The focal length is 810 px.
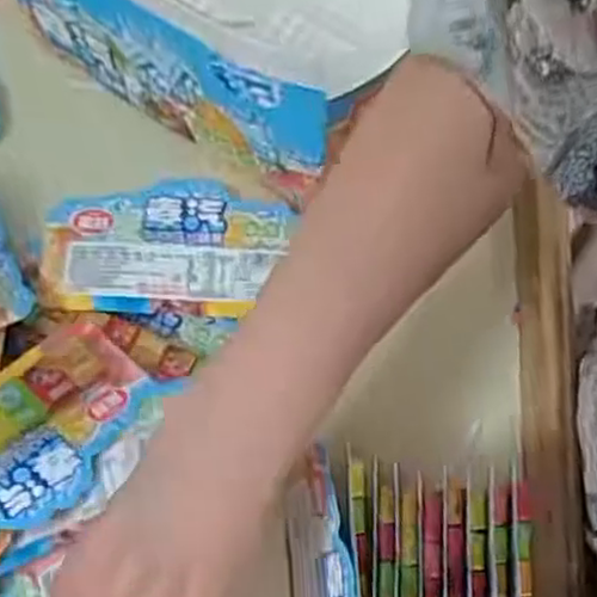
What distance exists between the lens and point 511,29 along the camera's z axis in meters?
0.302

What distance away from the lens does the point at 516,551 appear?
34.5cm

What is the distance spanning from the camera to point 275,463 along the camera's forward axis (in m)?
0.305

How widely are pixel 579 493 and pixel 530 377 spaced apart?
63mm

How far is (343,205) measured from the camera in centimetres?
32.0

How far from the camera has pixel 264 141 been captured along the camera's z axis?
0.429 m

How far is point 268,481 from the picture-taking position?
303 mm

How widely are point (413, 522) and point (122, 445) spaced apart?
14.2cm

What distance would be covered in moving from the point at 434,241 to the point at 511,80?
0.205 ft

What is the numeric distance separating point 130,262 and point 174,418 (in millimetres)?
158

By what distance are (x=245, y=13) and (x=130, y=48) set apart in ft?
0.285

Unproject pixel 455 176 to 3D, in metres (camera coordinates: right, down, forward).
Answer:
(0.061, -0.044, 0.328)

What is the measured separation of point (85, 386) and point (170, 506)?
119mm

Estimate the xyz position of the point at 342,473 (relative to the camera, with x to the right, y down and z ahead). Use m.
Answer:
(0.019, 0.077, 0.343)

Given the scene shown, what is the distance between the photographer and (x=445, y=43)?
325 millimetres

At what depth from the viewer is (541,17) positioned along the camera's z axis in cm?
28.9

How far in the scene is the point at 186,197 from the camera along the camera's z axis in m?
0.460

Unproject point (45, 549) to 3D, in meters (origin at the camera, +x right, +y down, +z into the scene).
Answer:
(-0.116, 0.116, 0.357)
